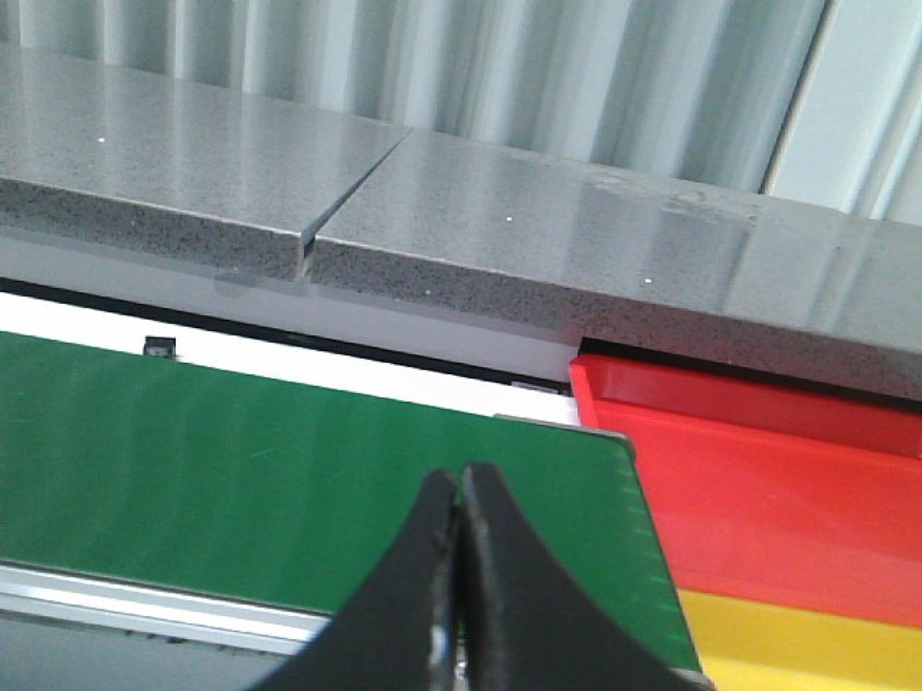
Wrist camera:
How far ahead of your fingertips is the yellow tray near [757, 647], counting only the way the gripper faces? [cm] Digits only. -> 17.2
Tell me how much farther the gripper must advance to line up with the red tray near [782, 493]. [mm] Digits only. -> 325
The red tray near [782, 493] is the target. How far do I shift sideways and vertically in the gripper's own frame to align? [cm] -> 21.9 to the right, 20.7 down
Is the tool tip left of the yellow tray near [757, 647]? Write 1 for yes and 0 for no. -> 1
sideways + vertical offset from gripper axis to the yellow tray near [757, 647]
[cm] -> 14.0 to the right, 19.4 down
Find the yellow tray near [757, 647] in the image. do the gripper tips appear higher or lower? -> higher
